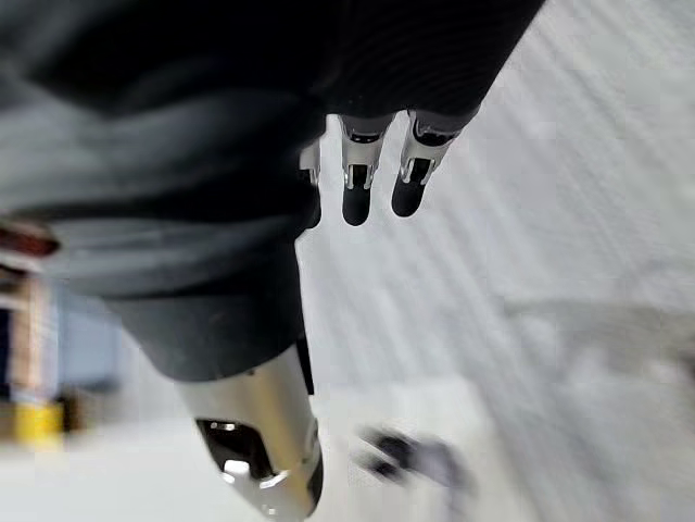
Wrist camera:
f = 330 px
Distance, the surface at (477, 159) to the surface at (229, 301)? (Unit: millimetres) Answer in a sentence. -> The 3D distance between the surface at (477, 159) and the surface at (229, 301) comes to 638 mm.
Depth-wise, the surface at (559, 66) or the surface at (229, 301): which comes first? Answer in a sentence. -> Checking the surface at (559, 66) against the surface at (229, 301), the one with less depth is the surface at (229, 301).
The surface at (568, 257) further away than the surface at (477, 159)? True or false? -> false
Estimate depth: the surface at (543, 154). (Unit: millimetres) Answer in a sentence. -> From the look of it, the surface at (543, 154) is 524 mm from the camera.
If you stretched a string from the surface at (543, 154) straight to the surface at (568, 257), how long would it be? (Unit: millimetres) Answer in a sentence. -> Between the surface at (543, 154) and the surface at (568, 257), the distance is 170 mm.
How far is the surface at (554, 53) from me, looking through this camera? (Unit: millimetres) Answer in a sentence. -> The surface at (554, 53) has a depth from the camera of 526 mm.
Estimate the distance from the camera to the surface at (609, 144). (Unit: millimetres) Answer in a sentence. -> The estimated depth of the surface at (609, 144) from the camera is 469 mm.
